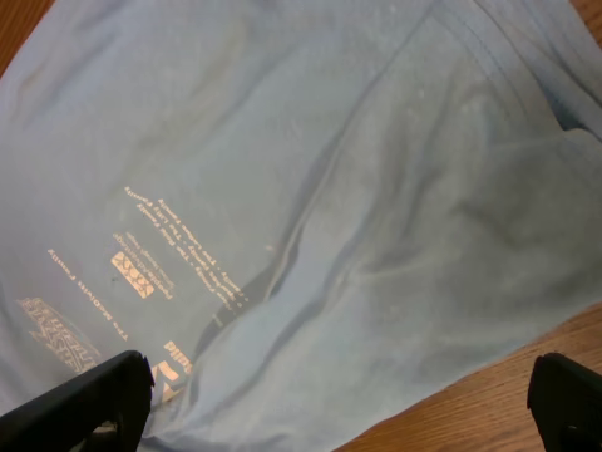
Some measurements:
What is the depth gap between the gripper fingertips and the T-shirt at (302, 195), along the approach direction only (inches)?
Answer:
6.2 in ahead.
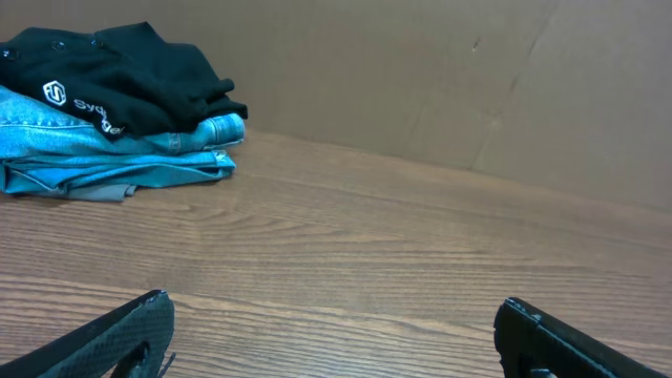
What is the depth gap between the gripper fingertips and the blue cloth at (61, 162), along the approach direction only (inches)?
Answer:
8.8 in ahead.
